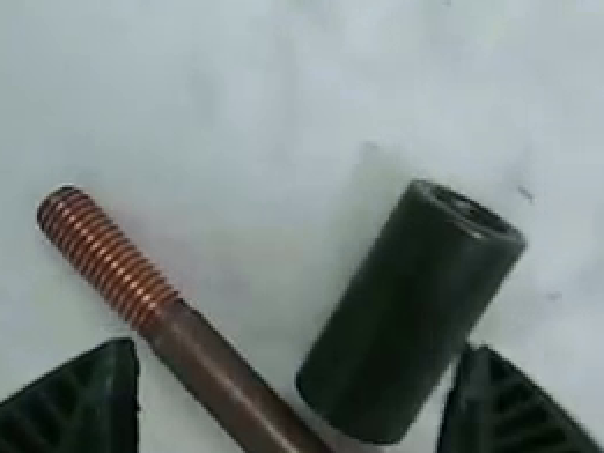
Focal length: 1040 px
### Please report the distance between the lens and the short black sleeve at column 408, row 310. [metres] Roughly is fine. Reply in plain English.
The distance from the camera to the short black sleeve at column 408, row 310 is 0.14 m.

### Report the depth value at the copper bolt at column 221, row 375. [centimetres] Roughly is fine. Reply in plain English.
The estimated depth of the copper bolt at column 221, row 375 from the camera is 16 cm.

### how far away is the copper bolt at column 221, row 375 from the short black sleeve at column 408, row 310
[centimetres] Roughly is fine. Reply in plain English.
The straight-line distance between the short black sleeve at column 408, row 310 and the copper bolt at column 221, row 375 is 3 cm.

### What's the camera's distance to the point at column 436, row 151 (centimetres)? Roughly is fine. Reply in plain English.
The point at column 436, row 151 is at a depth of 15 cm.

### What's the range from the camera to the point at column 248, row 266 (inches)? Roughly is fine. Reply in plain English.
From the lens, the point at column 248, row 266 is about 6 in away.

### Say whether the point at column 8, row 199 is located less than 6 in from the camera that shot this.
no

